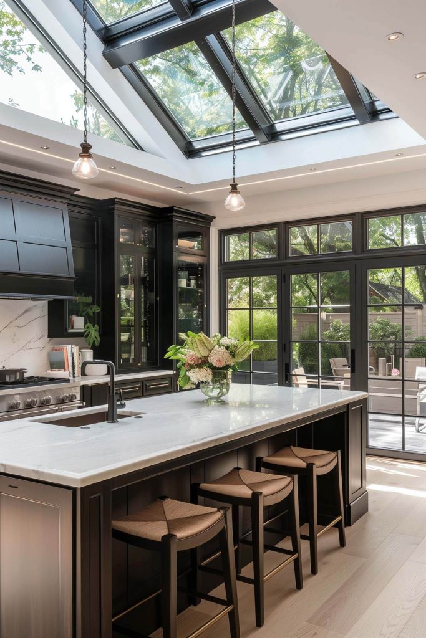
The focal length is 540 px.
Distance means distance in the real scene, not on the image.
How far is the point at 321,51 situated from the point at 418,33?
2010 mm

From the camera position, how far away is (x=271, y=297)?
6.38 metres

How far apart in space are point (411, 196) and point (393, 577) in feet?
12.2

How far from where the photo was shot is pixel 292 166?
17.5 feet

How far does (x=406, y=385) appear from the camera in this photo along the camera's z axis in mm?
5504

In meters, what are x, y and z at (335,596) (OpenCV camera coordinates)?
(0.64, 1.44, 2.81)

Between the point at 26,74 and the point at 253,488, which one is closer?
the point at 253,488

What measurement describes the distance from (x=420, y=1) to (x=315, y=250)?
3.76 metres

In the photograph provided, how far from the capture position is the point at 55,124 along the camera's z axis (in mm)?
4457

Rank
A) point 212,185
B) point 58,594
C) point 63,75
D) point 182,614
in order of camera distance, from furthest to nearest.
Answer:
point 212,185
point 63,75
point 182,614
point 58,594

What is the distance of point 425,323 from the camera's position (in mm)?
5398

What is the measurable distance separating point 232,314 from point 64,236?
97.0 inches

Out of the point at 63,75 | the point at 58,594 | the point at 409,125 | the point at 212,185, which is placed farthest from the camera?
the point at 212,185

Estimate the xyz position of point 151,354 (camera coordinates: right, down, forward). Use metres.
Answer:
(-0.69, 0.40, 6.11)

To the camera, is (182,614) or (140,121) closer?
(182,614)

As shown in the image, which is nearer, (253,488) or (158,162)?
(253,488)

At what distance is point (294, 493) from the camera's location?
2.89m

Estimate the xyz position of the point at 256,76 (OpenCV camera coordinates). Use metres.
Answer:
(0.39, -2.22, 4.96)

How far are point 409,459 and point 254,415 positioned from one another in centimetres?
322

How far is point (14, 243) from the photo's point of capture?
14.9 feet

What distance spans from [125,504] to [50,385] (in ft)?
7.84

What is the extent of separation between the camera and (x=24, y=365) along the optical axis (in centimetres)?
518

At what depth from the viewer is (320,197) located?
5973mm
